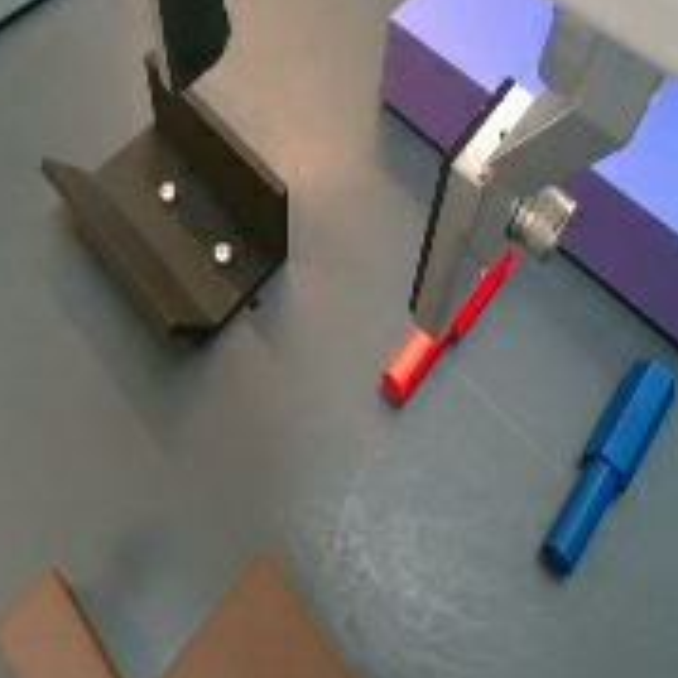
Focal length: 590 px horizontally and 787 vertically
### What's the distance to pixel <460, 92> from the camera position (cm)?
36.1

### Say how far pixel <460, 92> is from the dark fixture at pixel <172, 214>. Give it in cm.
18.4

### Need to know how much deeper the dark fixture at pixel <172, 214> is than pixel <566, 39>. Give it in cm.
25.2

